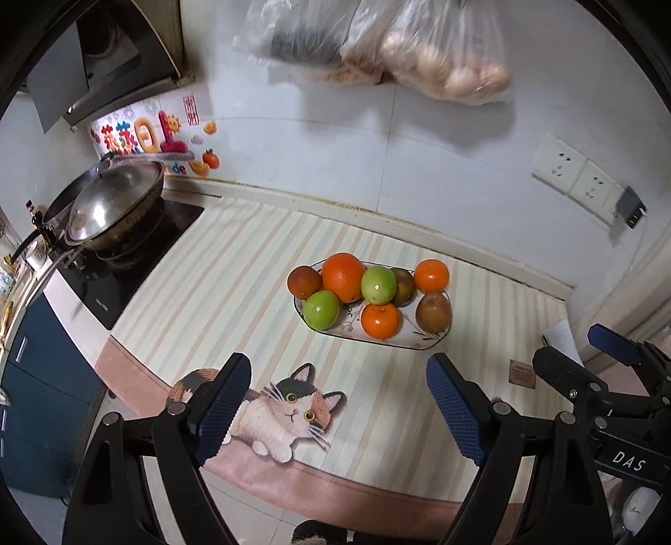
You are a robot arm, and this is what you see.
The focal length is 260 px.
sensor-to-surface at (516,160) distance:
32.8 centimeters.
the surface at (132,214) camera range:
40.8 centimeters.
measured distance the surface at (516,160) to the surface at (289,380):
53.4 centimeters.
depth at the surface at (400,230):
55.0 centimeters.
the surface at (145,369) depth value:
36.6 centimeters.
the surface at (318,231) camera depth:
57.6 centimeters.
